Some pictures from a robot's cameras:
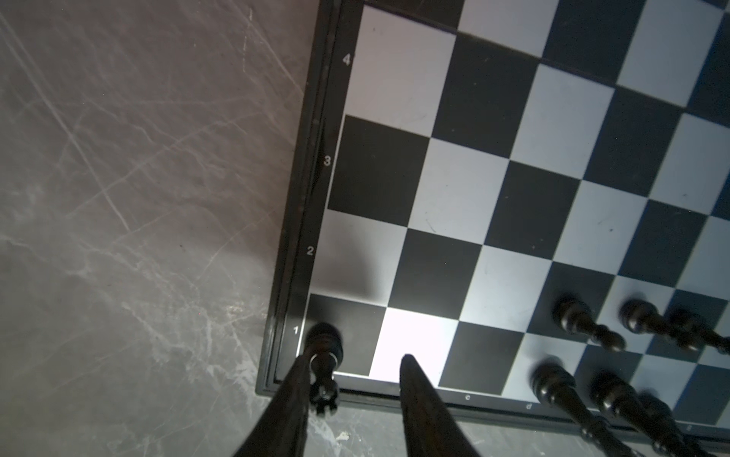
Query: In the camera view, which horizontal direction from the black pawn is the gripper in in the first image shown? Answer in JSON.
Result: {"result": "left"}
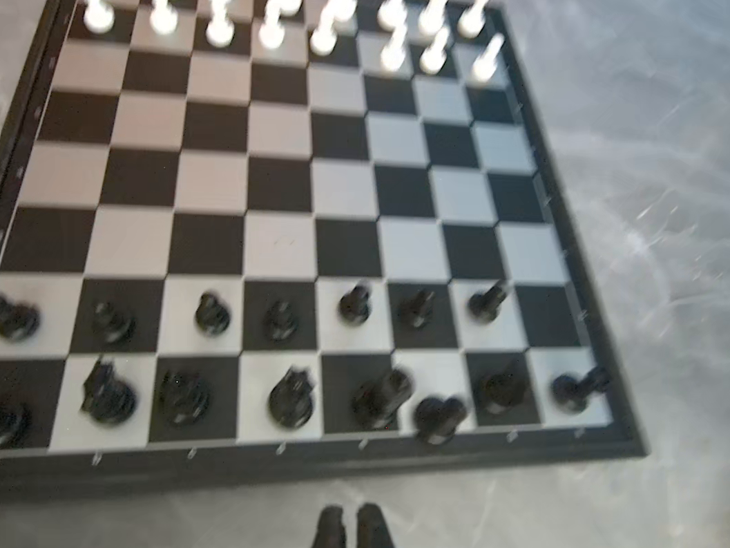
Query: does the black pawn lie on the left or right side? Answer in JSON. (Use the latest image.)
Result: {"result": "left"}
